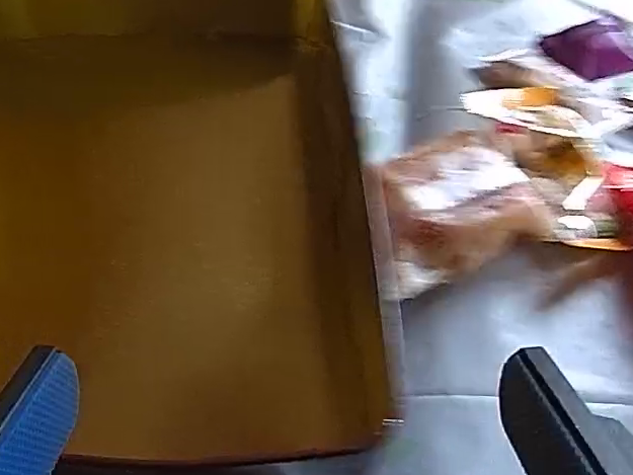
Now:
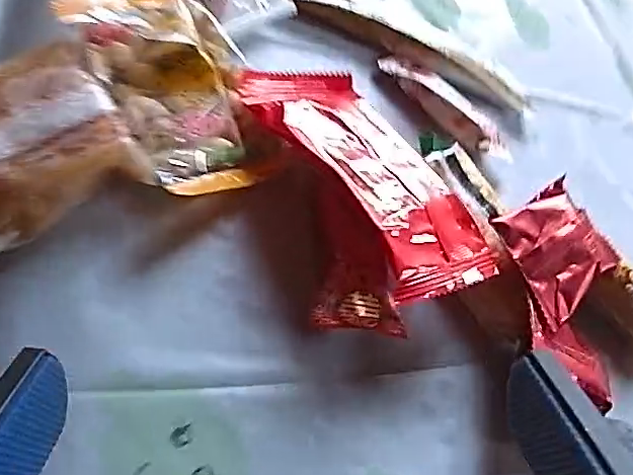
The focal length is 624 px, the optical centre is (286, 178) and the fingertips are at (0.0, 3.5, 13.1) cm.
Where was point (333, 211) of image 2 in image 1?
out of view
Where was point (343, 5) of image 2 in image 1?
out of view
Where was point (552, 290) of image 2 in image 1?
out of view
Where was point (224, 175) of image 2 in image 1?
[603, 240]
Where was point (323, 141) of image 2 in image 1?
out of view
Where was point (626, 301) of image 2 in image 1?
out of view
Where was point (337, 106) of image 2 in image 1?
out of view
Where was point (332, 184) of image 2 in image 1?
out of view
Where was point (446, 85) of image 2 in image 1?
out of view
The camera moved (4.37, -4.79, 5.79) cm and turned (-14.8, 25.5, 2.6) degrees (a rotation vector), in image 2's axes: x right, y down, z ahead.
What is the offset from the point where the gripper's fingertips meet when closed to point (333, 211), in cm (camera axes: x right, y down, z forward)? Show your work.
Same point in image 1: out of view, so can't triangulate
Depth ~ 24.8 cm
Right of the camera = (x - centre x) * depth / focal length = (333 - 286) * 24.8 / 624 = 1.9 cm
Down from the camera = (y - centre y) * depth / focal length = (211 - 178) * 24.8 / 624 = 1.3 cm
Offset = (right, down, depth) - fingertips = (1.9, 1.3, 24.8) - (0.0, 3.5, 13.1) = (1.9, -2.2, 11.7) cm
Between the fingers? no
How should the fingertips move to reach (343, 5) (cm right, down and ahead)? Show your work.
Same point in image 1: out of view, so can't triangulate
Depth ~ 34.3 cm
Right of the camera ~ 3.2 cm
Down from the camera ~ -9.8 cm
Offset = (right, down, depth) - fingertips = (3.2, -9.8, 34.3) - (0.0, 3.5, 13.1) = (3.2, -13.3, 21.2) cm
Between the fingers? no
